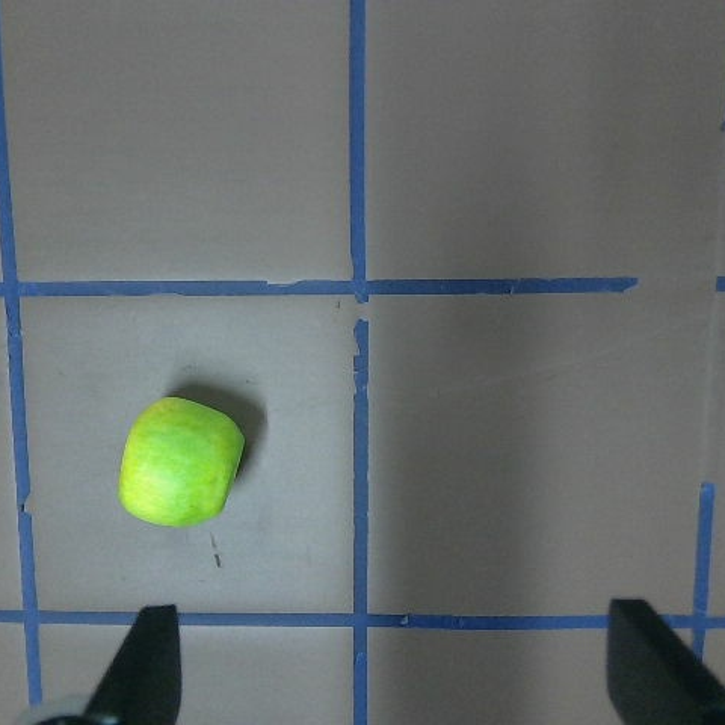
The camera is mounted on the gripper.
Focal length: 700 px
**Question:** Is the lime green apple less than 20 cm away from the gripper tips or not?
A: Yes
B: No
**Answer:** B

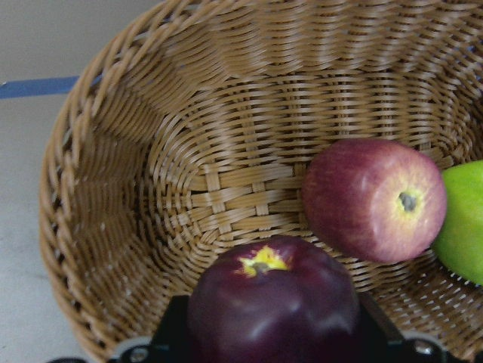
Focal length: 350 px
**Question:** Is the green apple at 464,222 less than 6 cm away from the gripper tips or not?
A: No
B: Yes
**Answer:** A

